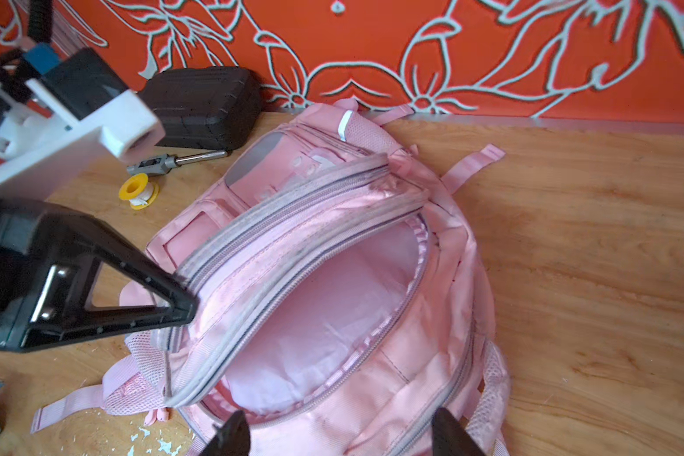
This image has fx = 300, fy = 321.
how far ahead of the gripper tips is the bag at <322, 253> along its axis
Use centimetres.
Answer:
9.3
pointing at the bag at <322, 253>: required horizontal and vertical move
Use centimetres. Use signs: + is right and down.
Answer:
-0.8, -1.0
